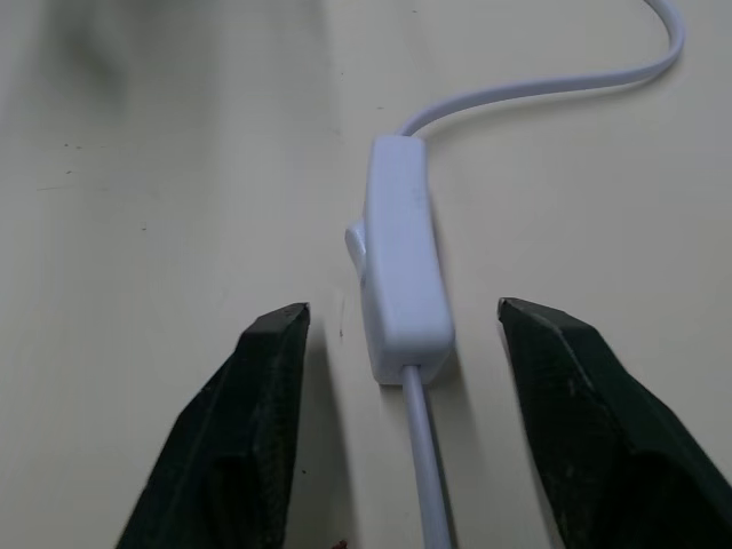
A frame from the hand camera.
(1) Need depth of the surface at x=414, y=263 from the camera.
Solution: 93 mm
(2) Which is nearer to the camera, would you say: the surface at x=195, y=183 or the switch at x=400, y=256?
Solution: the switch at x=400, y=256
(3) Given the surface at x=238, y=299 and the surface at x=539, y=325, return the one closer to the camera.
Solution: the surface at x=539, y=325
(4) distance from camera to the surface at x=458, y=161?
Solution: 140 mm
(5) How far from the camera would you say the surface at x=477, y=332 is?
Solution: 111 mm
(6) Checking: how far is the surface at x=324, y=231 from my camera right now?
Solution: 128 mm
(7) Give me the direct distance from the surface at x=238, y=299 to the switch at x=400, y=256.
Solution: 48 mm
